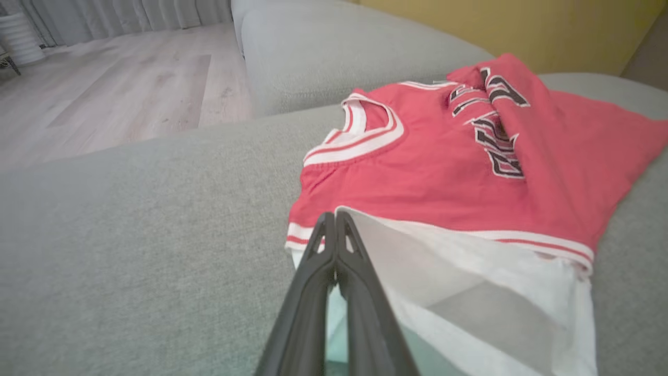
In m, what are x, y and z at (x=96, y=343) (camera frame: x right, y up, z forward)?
(-0.113, -0.068, 0.115)

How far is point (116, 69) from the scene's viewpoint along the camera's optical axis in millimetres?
1699

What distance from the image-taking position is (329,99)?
464 millimetres

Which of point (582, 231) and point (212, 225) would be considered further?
point (212, 225)

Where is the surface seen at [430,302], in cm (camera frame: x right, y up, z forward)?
(4.5, -4.8, 11.9)

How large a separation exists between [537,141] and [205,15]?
355.7cm

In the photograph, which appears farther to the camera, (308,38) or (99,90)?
(99,90)

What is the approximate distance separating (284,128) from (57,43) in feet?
12.557

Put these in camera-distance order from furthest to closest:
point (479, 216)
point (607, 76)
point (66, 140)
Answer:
point (66, 140) > point (607, 76) > point (479, 216)

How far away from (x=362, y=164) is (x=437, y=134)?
0.073 m

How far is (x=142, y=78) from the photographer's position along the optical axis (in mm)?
1529

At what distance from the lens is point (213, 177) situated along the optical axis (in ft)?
0.664

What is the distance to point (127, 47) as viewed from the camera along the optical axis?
2.150 meters

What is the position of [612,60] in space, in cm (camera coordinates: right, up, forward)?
(64.6, 32.2, 54.9)

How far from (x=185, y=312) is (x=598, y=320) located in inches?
7.93

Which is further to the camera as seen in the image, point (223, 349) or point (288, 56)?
point (288, 56)

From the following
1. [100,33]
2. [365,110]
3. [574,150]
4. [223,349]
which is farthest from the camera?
[100,33]

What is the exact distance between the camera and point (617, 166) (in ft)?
0.609

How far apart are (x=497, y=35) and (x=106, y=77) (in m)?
2.143

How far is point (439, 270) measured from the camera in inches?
4.95

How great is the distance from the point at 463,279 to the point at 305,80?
44.6 cm

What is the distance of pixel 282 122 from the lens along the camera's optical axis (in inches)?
11.18

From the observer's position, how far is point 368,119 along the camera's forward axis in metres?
0.260
